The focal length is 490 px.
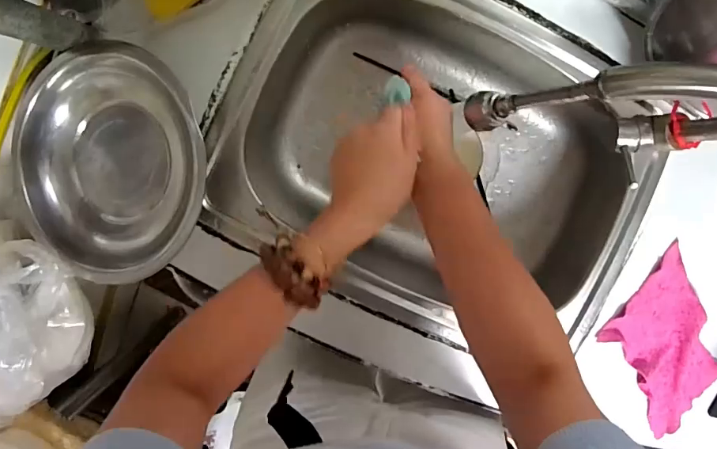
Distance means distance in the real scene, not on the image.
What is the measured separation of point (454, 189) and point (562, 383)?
19.5 centimetres

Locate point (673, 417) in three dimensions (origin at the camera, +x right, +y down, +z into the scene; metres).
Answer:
(0.481, 0.328, 0.599)

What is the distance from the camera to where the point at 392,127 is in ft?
1.394

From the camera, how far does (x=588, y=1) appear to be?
51.1cm

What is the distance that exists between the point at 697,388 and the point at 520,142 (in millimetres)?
498

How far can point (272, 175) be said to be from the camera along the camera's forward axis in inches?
25.50

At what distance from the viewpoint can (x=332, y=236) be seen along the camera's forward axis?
0.407 metres

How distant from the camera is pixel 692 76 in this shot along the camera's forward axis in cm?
24.8

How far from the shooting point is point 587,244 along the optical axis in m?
0.651

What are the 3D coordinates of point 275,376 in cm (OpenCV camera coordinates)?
(-11.4, 21.5, 65.1)

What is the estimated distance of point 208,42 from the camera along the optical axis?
0.529 meters

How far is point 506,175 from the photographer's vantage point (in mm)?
715

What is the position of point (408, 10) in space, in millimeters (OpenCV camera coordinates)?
(73, -305, 646)

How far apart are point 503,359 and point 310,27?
0.492 m

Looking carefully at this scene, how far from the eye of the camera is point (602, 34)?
519mm
